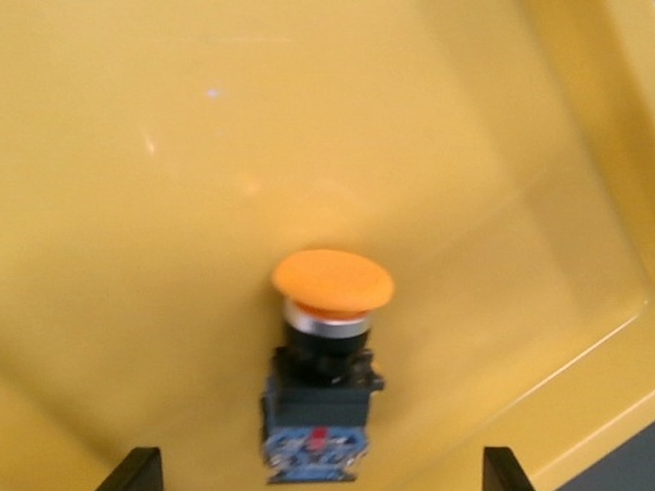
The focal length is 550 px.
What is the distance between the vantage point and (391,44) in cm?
17.8

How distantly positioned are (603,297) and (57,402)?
0.704 ft

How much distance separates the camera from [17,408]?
0.188m

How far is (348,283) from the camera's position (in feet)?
0.563

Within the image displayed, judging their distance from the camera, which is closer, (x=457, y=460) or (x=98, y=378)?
(x=98, y=378)

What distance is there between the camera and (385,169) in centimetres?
19.0

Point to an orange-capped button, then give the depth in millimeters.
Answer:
(323, 372), 179 millimeters

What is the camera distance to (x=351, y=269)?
179 millimetres

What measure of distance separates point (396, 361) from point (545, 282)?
0.067 m

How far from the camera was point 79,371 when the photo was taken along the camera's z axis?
193 mm

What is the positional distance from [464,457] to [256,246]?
0.127 meters

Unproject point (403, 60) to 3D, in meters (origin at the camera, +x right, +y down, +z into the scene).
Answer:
(0.025, -0.060, 0.180)

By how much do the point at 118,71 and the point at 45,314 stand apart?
83 millimetres

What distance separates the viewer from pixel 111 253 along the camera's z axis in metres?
0.182

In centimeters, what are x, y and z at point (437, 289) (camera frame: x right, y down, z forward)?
(4.2, 1.7, 20.7)

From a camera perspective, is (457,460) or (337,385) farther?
(457,460)

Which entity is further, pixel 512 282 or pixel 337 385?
pixel 512 282

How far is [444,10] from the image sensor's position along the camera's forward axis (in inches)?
7.01
